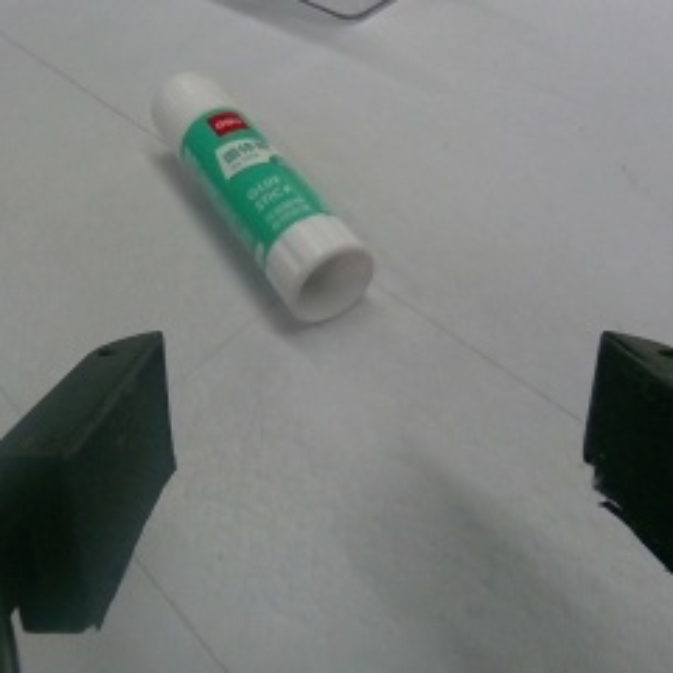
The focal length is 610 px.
What's the grasp width for the green-and-white glue stick? I need it in cm.
Something like 2.3 centimetres.
What's the camera's distance to the green-and-white glue stick? I need it in cm.
That's 16.3 centimetres.
